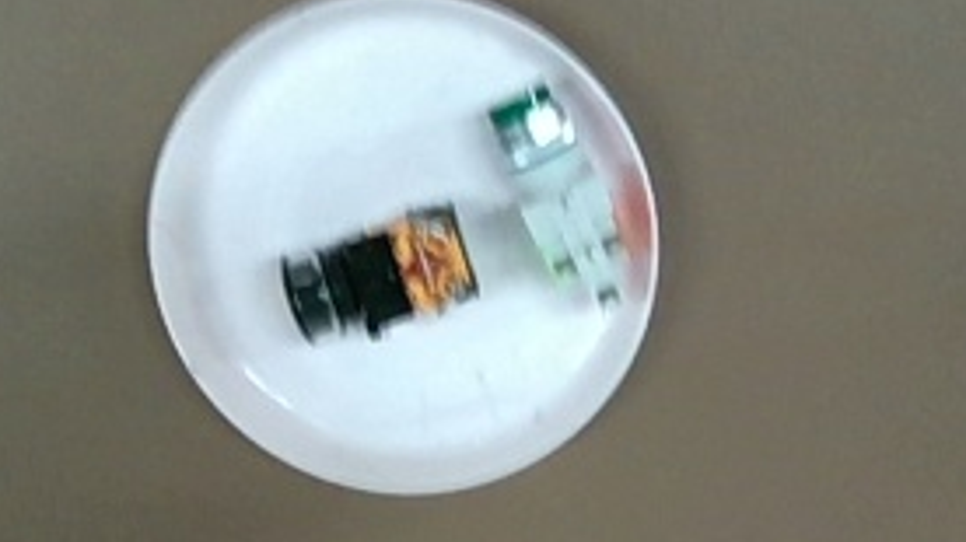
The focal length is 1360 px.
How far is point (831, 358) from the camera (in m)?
0.53
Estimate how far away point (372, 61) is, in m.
0.49
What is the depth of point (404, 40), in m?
0.48
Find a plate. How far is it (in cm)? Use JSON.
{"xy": [334, 124], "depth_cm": 49.5}
